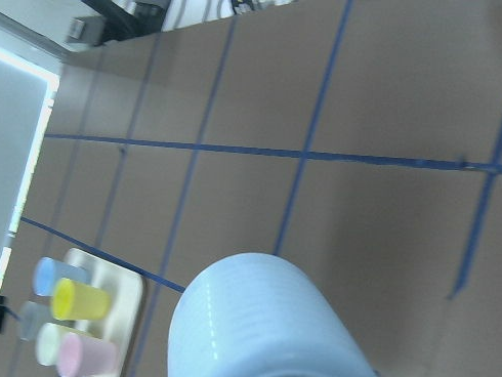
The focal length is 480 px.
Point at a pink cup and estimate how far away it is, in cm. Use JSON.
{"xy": [84, 355], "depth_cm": 79.5}
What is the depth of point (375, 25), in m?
0.609
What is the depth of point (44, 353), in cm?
87.5
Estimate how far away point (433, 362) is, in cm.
47.2
